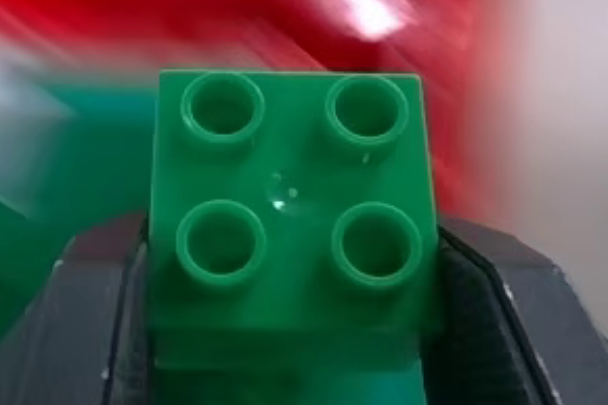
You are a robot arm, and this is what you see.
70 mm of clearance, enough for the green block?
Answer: yes
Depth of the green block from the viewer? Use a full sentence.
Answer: The green block lies at roughly 89 mm from the camera.
